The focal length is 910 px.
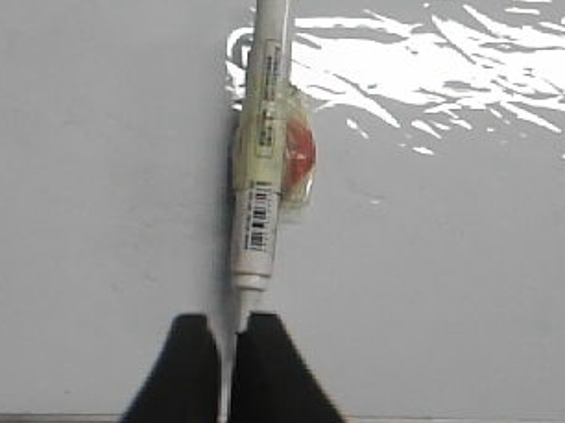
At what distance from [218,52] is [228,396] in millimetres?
142

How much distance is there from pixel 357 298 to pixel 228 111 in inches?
3.25

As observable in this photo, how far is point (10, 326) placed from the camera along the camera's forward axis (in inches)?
11.90

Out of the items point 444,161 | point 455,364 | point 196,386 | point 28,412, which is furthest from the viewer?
point 444,161

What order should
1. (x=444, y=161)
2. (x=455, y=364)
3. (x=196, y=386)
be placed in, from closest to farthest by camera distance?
(x=196, y=386), (x=455, y=364), (x=444, y=161)

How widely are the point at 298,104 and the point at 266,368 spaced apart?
0.783 feet

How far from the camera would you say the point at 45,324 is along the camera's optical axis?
0.998 feet

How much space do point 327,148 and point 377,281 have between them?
0.171 ft

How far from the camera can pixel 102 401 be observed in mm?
299

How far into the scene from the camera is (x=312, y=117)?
1.121 ft

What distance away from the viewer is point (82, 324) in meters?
0.306

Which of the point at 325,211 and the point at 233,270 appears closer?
the point at 233,270

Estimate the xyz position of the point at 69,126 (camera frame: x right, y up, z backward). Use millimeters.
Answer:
(-78, 31, -327)

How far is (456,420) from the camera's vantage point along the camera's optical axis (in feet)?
1.024

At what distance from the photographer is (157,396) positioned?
0.091 meters

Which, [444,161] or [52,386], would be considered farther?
[444,161]

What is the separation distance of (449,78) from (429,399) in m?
0.121

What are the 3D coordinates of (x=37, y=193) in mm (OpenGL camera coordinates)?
(-86, 6, -318)

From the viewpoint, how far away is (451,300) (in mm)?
326

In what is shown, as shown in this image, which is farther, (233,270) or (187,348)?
(233,270)

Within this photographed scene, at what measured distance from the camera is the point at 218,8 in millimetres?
351

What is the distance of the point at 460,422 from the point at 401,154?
0.095m

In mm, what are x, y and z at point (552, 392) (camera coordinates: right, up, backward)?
(90, -59, -320)
